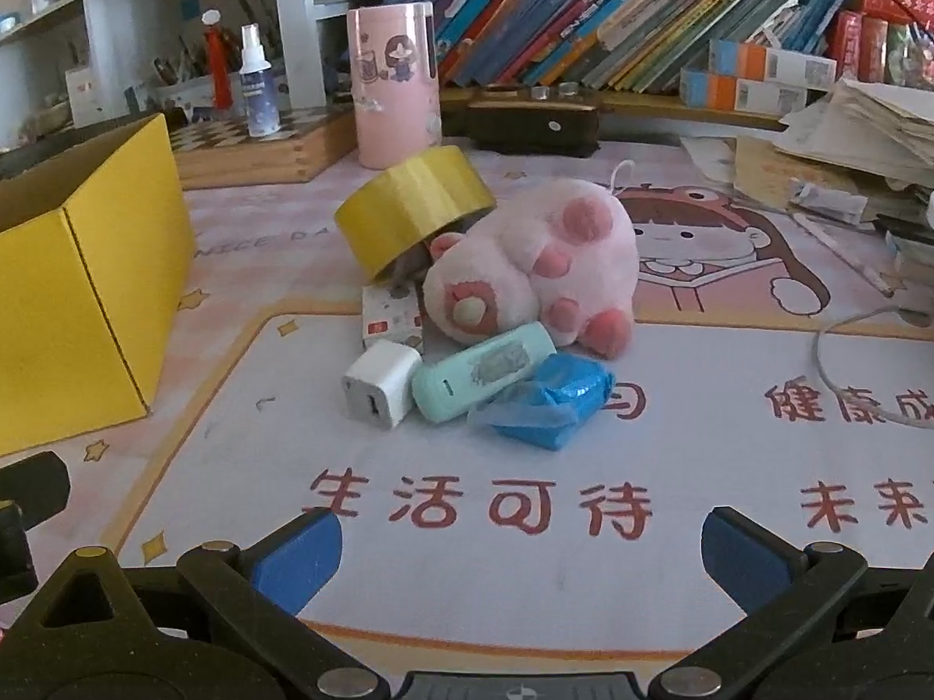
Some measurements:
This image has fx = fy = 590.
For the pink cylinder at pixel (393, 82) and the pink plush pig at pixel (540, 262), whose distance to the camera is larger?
The pink cylinder sits farther back.
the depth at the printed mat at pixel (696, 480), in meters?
0.222 meters, roughly.
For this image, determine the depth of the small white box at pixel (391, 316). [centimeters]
Roughly 29.2 centimeters.
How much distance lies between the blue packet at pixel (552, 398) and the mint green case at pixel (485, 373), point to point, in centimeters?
They're about 3.8 centimeters apart.
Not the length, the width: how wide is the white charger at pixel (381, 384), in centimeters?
Roughly 2.8 centimeters.
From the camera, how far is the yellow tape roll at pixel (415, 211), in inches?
11.3 inches, roughly.
